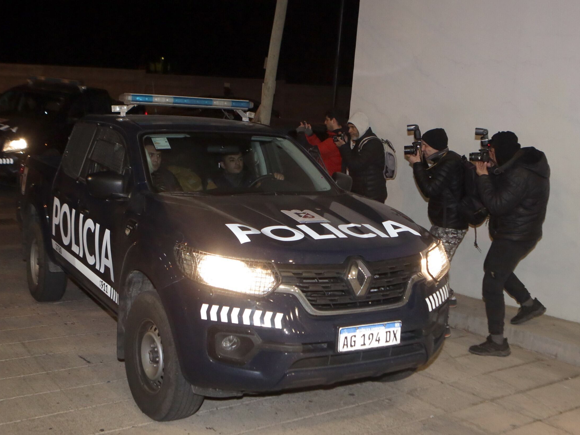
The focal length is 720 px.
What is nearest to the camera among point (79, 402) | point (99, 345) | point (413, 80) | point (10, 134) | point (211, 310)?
point (211, 310)

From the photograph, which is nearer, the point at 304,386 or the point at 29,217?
the point at 304,386

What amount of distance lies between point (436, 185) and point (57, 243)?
10.9 feet

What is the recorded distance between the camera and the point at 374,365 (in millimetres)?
4094

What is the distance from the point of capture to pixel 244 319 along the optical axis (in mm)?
3859

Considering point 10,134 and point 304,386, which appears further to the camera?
point 10,134

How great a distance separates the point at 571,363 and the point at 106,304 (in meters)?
3.76

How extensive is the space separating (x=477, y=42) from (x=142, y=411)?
16.2ft

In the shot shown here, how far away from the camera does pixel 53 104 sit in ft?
43.1

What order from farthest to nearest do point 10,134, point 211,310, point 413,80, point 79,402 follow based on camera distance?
point 10,134
point 413,80
point 79,402
point 211,310

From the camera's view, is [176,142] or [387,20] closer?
[176,142]

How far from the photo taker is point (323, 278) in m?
4.01

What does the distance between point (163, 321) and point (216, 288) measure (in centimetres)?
43

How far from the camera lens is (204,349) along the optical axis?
12.8 feet

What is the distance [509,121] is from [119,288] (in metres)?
4.20

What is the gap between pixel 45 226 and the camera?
6.29 m

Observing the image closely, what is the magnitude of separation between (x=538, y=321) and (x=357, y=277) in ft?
10.5

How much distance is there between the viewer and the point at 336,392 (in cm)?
504

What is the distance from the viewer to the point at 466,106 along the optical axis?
24.3ft

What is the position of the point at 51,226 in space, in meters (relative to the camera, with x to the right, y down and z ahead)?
(-2.04, 0.07, 6.15)

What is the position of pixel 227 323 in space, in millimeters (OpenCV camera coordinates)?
(-332, 565, 3865)

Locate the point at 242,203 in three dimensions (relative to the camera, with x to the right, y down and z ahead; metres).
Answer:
(-0.31, -0.09, 4.65)

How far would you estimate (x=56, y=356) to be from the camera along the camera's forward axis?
545cm
